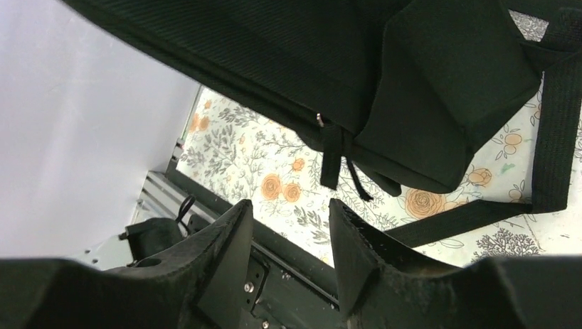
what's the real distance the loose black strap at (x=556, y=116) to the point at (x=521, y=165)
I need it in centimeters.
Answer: 5.0 cm
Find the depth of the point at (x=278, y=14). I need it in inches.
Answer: 4.5 in
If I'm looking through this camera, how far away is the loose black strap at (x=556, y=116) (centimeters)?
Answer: 26.4 cm
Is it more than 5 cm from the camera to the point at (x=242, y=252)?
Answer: yes
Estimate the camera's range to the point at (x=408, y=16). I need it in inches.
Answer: 6.1 in
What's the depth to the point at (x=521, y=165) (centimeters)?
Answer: 27.5 cm
